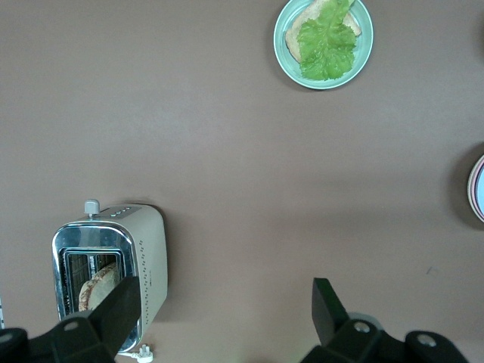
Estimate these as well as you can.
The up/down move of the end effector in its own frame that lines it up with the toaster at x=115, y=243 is 0.07 metres down.
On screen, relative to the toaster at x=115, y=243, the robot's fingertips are lower.
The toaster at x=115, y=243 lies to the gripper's left.
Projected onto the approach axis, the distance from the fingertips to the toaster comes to 0.33 metres.
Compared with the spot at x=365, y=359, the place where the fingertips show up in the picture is higher.
